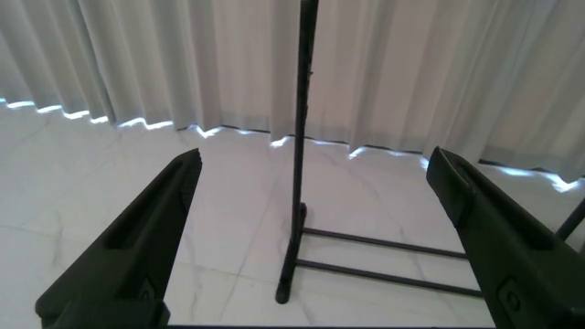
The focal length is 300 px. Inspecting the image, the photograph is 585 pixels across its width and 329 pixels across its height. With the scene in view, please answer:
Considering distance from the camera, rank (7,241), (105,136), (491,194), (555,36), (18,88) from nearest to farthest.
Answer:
(491,194)
(7,241)
(555,36)
(105,136)
(18,88)

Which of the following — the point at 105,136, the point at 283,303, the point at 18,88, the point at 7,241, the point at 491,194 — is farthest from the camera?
the point at 18,88

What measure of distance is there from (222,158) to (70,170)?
662mm

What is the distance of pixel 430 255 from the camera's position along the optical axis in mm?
1006

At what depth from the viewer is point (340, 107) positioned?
4.891ft

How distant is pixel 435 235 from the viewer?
3.577 ft

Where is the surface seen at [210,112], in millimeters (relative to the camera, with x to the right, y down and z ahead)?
(-446, -289, 1613)

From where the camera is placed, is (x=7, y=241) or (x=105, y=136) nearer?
(x=7, y=241)

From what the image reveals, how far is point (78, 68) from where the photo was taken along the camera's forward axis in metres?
1.531

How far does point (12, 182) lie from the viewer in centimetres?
121.3

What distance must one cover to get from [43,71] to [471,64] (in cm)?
219.7

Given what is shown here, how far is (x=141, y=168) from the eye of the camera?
4.382 ft

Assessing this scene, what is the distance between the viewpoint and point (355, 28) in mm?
1270

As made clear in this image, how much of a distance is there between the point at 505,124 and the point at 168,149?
1.612m

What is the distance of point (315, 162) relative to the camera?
57.33 inches

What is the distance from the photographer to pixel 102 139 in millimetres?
1519

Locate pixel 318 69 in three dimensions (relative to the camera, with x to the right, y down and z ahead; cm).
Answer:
(12.2, -45.1, 139.0)

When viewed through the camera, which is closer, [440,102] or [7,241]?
[7,241]

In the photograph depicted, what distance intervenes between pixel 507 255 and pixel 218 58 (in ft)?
5.057

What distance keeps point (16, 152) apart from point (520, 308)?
1.896m

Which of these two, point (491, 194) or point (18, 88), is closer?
point (491, 194)

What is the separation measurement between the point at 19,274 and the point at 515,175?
2.008m

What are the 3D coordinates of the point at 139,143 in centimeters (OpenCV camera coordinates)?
(-78.4, -11.7, 150.5)
